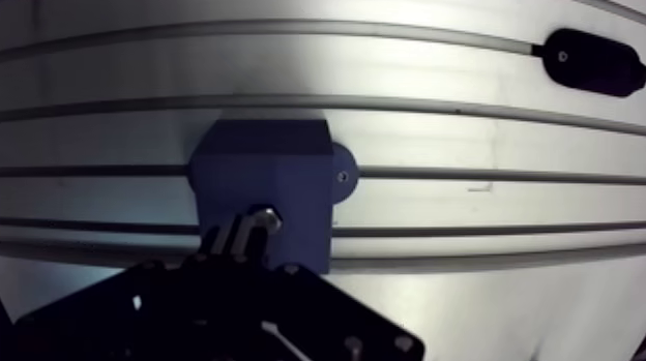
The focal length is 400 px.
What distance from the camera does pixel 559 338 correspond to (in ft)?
1.173

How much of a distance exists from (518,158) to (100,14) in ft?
1.059

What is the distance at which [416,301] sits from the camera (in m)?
0.319

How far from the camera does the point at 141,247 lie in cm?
29.7

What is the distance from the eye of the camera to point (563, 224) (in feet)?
1.024

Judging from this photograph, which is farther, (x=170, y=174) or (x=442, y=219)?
(x=442, y=219)

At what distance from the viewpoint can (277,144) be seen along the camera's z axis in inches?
8.45

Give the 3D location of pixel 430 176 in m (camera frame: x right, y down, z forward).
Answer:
(0.080, -0.003, 0.289)

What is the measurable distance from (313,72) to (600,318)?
407mm

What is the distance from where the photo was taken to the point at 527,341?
353 mm

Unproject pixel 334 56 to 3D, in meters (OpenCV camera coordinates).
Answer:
(0.008, -0.080, 0.247)

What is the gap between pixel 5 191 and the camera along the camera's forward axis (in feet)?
0.883

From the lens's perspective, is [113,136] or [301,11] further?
[113,136]

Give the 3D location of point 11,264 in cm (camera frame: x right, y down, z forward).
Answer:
(-29.5, 7.7, 28.5)

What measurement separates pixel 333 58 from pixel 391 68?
0.039 m

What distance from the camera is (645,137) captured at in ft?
0.916

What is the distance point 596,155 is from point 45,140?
45.6 cm

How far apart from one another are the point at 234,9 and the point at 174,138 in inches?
3.84

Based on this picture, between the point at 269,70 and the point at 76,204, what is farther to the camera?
the point at 76,204

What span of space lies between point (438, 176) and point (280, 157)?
0.140 metres

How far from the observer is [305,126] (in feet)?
0.806
